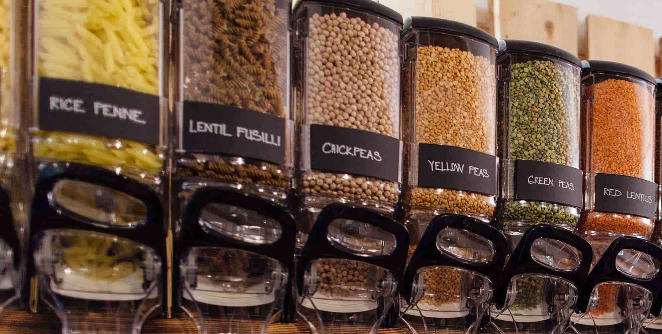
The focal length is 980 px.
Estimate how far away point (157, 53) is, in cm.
117.4
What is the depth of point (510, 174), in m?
1.429
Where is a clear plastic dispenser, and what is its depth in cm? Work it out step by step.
Pixel: (449, 120)
Opposite edges: (445, 20), (451, 211)
Size in the image = √((451 - 445)² + (211 - 20)²) = 191 px
True size ≈ 26.7 cm
Depth = focal length × true size / size in the image = 980 × 26.7 / 191 = 137.0 cm
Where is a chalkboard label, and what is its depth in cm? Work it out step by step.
Pixel: (98, 110)
Opposite edges: (39, 100), (160, 121)
Size in the image = √((160 - 39)² + (121 - 100)²) = 123 px
True size ≈ 13.8 cm
Depth = focal length × true size / size in the image = 980 × 13.8 / 123 = 110.0 cm
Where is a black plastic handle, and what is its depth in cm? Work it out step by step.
Pixel: (81, 223)
Opposite edges: (34, 199), (163, 221)
Size in the image = √((163 - 34)² + (221 - 199)²) = 131 px
True size ≈ 14.4 cm
Depth = focal length × true size / size in the image = 980 × 14.4 / 131 = 107.7 cm
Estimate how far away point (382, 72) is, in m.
1.314
